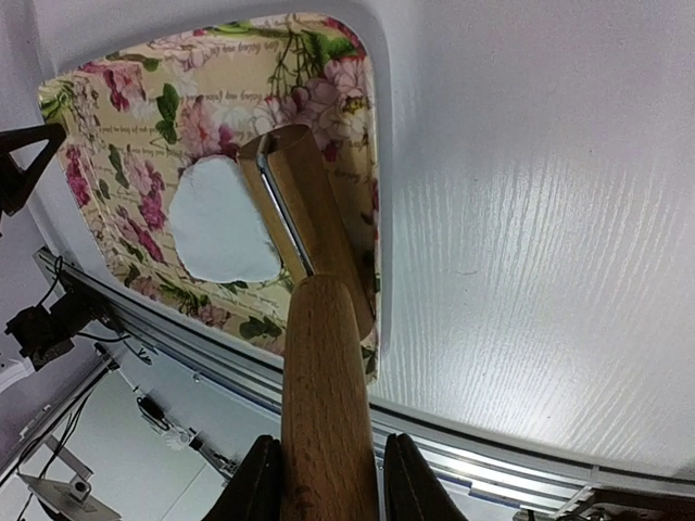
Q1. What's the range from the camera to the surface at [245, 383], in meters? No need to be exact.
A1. 0.36 m

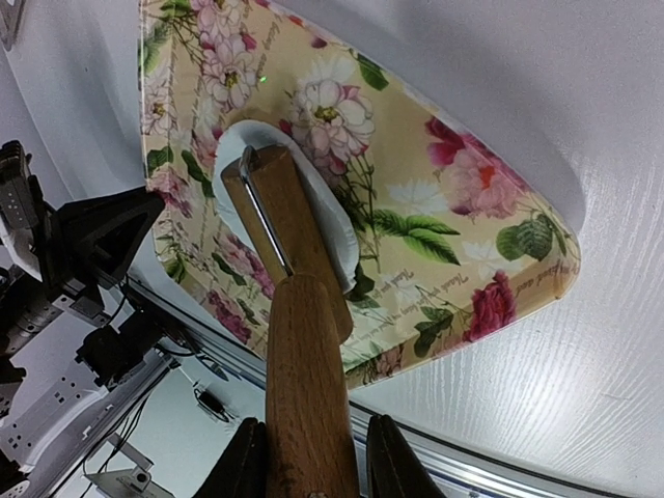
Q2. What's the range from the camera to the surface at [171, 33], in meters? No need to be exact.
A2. 0.14 m

